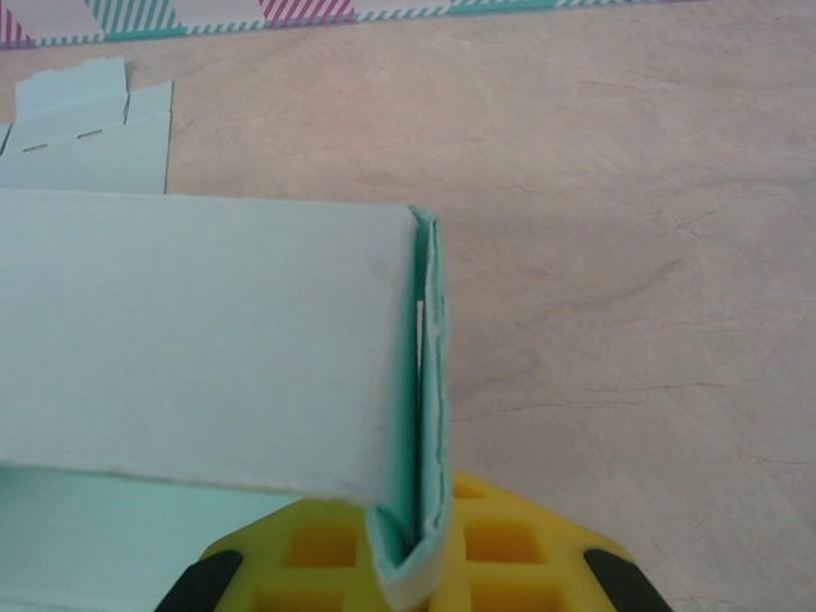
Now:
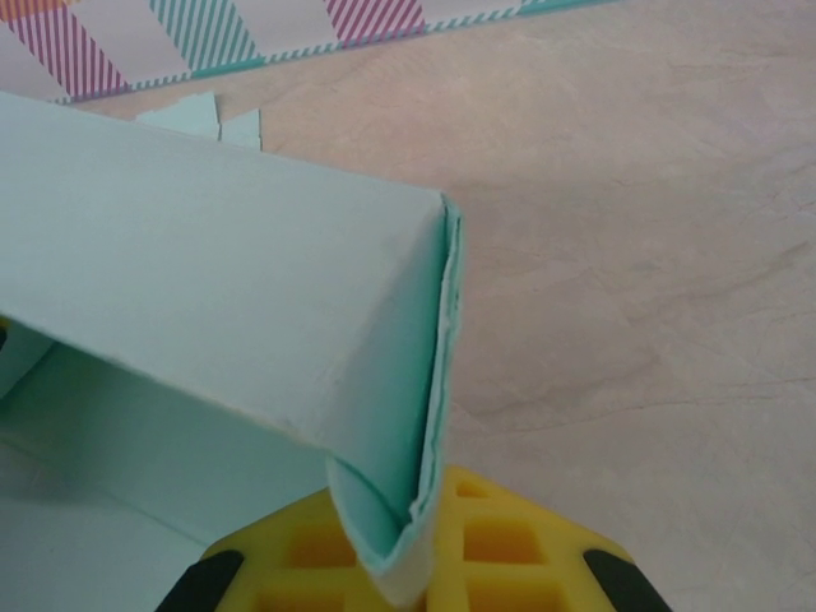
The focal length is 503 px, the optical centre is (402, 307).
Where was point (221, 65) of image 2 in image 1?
[137, 31]
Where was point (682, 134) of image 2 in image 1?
[584, 147]
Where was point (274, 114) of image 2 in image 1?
[189, 88]
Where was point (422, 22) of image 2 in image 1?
[352, 10]
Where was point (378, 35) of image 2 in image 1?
[306, 18]
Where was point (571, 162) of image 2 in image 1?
[479, 165]
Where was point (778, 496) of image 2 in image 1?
[630, 496]
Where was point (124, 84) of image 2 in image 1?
[26, 39]
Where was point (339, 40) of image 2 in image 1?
[266, 19]
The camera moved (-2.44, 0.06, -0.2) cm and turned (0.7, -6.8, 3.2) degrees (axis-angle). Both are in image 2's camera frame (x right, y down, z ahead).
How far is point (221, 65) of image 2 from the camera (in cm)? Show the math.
Match in image 1: (137, 31)
Lens distortion: small
Without the rotation = (137, 31) rotated by (-0.7, 6.8, -3.2) degrees = (197, 66)
Shift in x = 197 - 221 = -24 px
Pixels from centre = 197 - 402 = -205 px
Depth = (focal length * move right - pixels from centre * move ahead) / shift = (503 * (-2.44) - (-205) * (-0.2)) / (-24) = (-1227.32 - 41) / (-24) = -1268.32 / (-24) = 52.8 cm
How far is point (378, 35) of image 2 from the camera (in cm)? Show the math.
Match in image 1: (306, 18)
Lens distortion: small
Without the rotation = (306, 18) rotated by (-0.7, 6.8, -3.2) degrees = (352, 35)
Shift in x = 352 - 378 = -26 px
Pixels from centre = 352 - 402 = -50 px
Depth = (focal length * move right - pixels from centre * move ahead) / shift = (503 * (-2.44) - (-50) * (-0.2)) / (-26) = (-1227.32 - 10) / (-26) = -1237.32 / (-26) = 47.6 cm
